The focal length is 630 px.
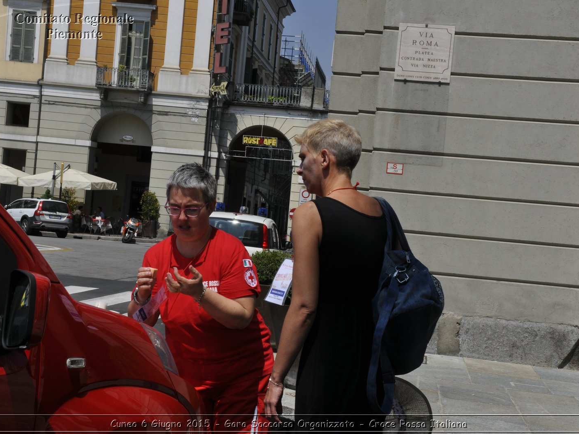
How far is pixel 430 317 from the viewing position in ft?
8.55

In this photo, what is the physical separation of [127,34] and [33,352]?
33.2 m

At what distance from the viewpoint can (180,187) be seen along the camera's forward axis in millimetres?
3053

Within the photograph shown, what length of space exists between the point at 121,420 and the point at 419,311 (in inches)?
48.0

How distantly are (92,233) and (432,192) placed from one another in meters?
26.4

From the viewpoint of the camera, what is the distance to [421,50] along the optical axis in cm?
768

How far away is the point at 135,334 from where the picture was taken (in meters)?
2.40

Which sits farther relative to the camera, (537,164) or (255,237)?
(255,237)

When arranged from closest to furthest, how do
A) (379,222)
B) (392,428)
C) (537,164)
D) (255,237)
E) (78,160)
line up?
1. (379,222)
2. (392,428)
3. (537,164)
4. (255,237)
5. (78,160)

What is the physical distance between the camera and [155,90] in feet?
106

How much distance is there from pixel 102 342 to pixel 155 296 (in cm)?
79

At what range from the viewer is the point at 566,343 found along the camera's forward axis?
285 inches

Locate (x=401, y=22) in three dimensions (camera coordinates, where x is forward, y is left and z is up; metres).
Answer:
(7.70, -1.37, 2.37)

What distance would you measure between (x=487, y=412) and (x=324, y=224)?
11.4ft

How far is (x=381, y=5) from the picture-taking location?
801cm

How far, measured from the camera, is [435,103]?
7.66m

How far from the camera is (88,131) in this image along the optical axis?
32.4 m

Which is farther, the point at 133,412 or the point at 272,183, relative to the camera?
the point at 272,183

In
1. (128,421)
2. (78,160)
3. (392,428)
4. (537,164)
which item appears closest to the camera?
(128,421)

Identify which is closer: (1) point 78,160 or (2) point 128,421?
(2) point 128,421

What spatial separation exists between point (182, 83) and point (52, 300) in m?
31.2

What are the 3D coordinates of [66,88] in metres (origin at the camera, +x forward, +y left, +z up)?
(32.22, 11.40, 6.56)

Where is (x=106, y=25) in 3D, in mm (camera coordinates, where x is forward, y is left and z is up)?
(32653, 9505, 9928)
